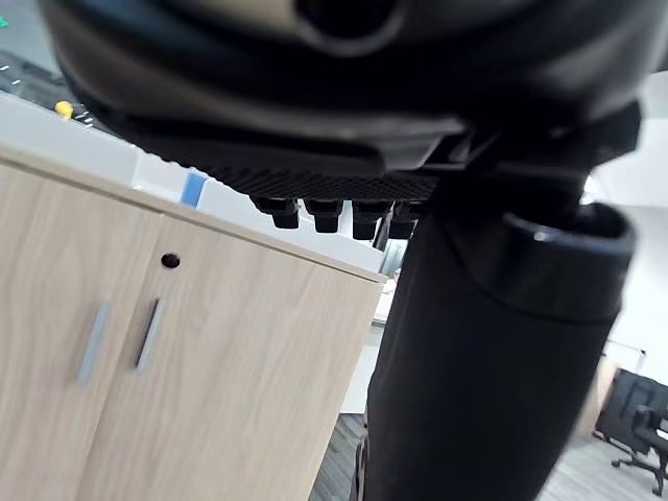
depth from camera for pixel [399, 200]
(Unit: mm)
Approx. 71 mm.
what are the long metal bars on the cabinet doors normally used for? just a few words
pulling the doors open
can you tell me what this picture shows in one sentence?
a tilted, close-up view of black robotic hardware in front of a light wood cabinet, with an office-like room behind it.
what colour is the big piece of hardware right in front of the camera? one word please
black
